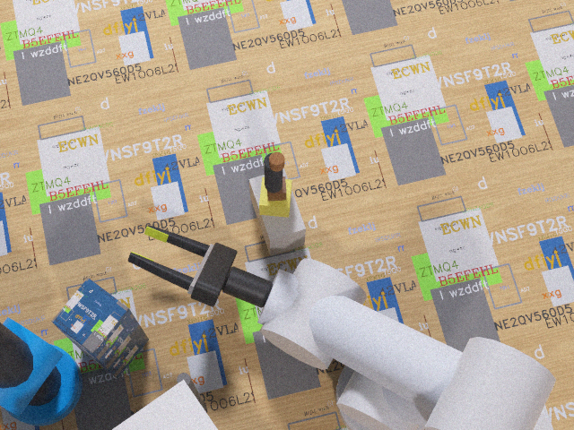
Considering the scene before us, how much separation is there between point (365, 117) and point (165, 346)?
48.6cm

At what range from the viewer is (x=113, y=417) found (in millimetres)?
1370

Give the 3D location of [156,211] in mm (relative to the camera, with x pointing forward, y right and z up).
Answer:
(1474, -204, 5)

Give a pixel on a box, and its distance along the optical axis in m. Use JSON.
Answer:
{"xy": [101, 328], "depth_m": 1.208}

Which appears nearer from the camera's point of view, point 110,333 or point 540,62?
point 110,333

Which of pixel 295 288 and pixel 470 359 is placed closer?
pixel 470 359

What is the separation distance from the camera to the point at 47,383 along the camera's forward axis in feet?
4.21

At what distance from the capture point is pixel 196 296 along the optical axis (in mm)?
1301

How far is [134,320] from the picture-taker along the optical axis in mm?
1272

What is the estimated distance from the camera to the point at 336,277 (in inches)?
51.75

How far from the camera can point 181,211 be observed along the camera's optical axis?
1474 mm

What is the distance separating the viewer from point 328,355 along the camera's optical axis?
1281 mm

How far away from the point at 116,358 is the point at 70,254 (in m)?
0.22

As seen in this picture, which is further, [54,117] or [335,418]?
[54,117]

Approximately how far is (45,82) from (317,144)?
18.03 inches

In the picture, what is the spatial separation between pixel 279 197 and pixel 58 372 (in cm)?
40.3

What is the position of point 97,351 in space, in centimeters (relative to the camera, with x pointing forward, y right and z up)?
(121.2, -24.4, -17.6)

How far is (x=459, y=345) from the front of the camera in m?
1.41
